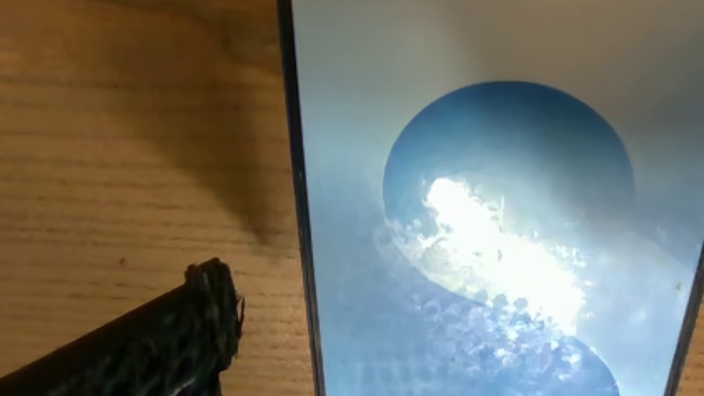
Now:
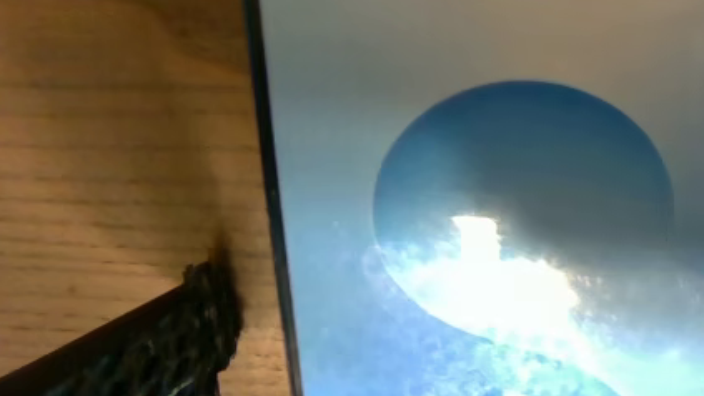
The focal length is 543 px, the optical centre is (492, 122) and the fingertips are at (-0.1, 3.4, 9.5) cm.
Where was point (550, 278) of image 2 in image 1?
[532, 249]
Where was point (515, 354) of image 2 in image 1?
[504, 315]
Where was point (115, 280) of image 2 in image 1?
[160, 253]
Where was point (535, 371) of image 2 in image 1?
[521, 331]
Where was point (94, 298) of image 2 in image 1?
[141, 269]
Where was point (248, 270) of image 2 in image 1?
[276, 245]
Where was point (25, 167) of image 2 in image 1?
[89, 155]
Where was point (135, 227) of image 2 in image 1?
[181, 207]
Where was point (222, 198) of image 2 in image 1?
[257, 183]
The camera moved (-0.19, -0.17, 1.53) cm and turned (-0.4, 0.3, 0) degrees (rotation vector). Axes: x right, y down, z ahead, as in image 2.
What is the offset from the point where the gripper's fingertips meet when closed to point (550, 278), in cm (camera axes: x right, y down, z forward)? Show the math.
In image 1: (532, 249)
Lens distortion: small
With the camera's turn undone = (532, 249) rotated by (0.4, -0.3, 0) degrees = (529, 245)
Shift in y = 245 - 278 = -33 px
Pixels from centre = 245 - 122 = 123 px
Depth = (focal length * move down - pixels from centre * move ahead) / shift = (543 * (-0.17) - 123 * 1.53) / (-33) = (-92.31 - 188.19) / (-33) = -280.5 / (-33) = 8.5 cm
Right of the camera = (x - centre x) * depth / focal length = (550 - 492) * 8.5 / 543 = 0.9 cm
Down from the camera = (y - centre y) * depth / focal length = (278 - 122) * 8.5 / 543 = 2.4 cm
Offset = (right, down, depth) - fingertips = (0.9, 2.4, 8.5) - (-0.1, 3.4, 9.5) = (1.0, -1.0, -1.0) cm
Between the fingers? maybe
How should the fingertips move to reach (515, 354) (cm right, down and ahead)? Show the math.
In image 1: (504, 315)
Lens distortion: small
With the camera's turn undone = (504, 315) rotated by (0.4, -0.3, 0) degrees = (501, 311)
Shift in y = 311 - 354 = -43 px
Pixels from centre = 311 - 122 = 189 px
Depth = (focal length * move down - pixels from centre * move ahead) / shift = (543 * (-0.17) - 189 * 1.53) / (-43) = (-92.31 - 289.17) / (-43) = -381.48 / (-43) = 8.9 cm
Right of the camera = (x - centre x) * depth / focal length = (515 - 492) * 8.9 / 543 = 0.4 cm
Down from the camera = (y - centre y) * depth / focal length = (354 - 122) * 8.9 / 543 = 3.8 cm
Offset = (right, down, depth) - fingertips = (0.4, 3.8, 8.9) - (-0.1, 3.4, 9.5) = (0.5, 0.4, -0.6) cm
Between the fingers? yes
